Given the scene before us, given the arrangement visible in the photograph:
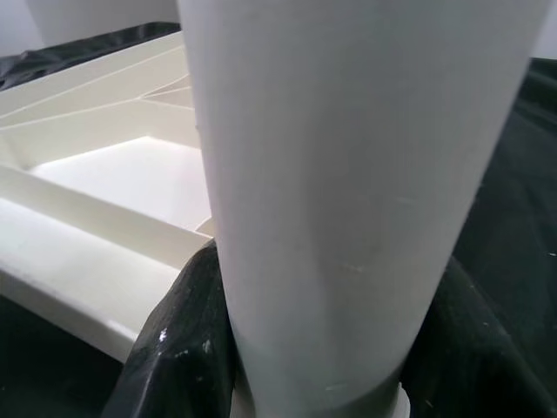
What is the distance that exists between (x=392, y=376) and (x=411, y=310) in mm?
16

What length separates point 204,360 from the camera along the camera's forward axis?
56 millimetres

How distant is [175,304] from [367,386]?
0.04m

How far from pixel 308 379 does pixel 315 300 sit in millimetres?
17

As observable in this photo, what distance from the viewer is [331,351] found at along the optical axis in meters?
0.06

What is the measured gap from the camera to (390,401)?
0.220 feet

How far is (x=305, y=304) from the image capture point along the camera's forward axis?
53mm

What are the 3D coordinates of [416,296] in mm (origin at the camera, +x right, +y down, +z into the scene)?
(22, 15, 56)

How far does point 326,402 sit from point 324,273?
2.7 cm

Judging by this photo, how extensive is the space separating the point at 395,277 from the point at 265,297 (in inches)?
0.79

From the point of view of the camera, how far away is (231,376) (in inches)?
2.52

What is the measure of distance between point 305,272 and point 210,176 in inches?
0.83

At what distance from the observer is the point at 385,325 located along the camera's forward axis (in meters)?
0.06

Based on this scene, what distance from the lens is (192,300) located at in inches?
2.39

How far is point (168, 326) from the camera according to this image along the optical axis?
2.29 inches

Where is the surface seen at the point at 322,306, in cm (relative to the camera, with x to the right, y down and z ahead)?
(0.7, 1.5, 5.3)

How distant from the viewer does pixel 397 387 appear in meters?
0.07

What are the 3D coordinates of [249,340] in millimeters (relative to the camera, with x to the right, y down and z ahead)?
(-5, 24, 62)
